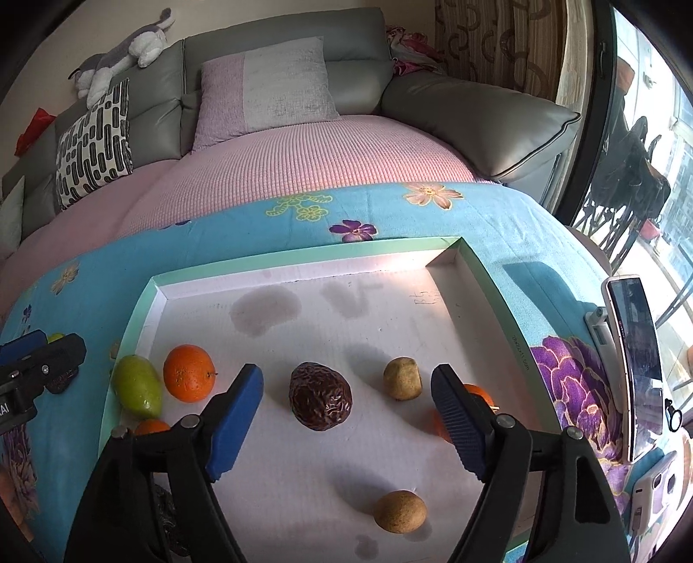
Estimate the distance from the camera to the point at x=409, y=171.
39.3 centimeters.
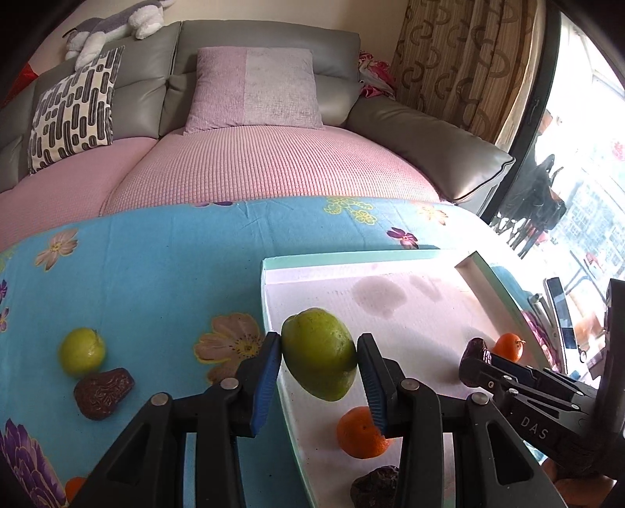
Estimate the distance from the camera to the point at x=136, y=408.
11.6 centimeters.
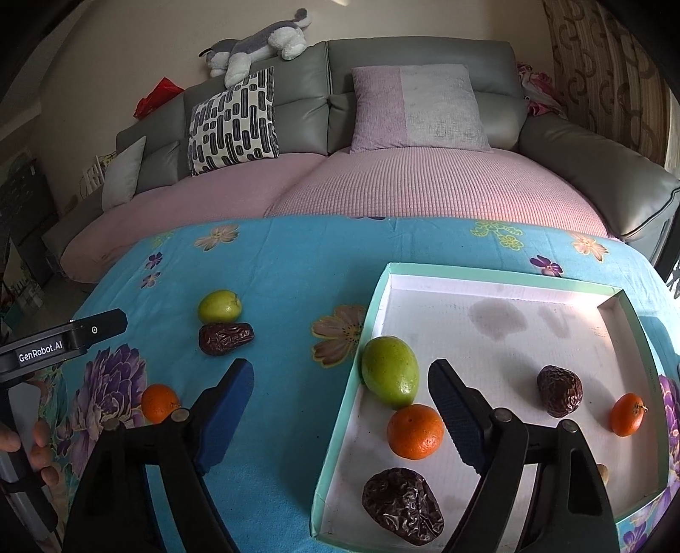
Estimate the distance from the camera to the point at x=361, y=422.
16.6 centimeters.
